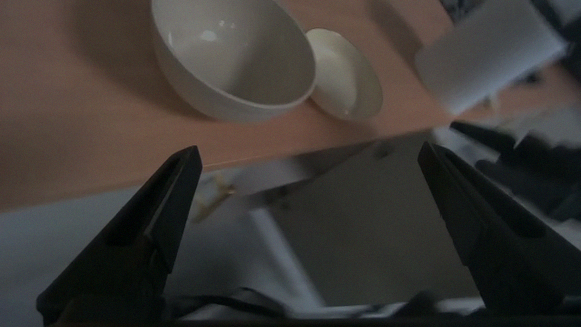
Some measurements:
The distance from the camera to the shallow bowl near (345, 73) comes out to 424 millimetres.
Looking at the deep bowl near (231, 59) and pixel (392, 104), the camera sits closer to the deep bowl near (231, 59).
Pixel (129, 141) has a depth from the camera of 206 millimetres.
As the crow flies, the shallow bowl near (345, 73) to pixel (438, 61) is 243 millimetres.
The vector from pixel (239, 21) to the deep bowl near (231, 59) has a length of 35 millimetres.
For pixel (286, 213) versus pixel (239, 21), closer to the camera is pixel (239, 21).
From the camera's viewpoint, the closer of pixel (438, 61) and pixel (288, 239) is pixel (438, 61).
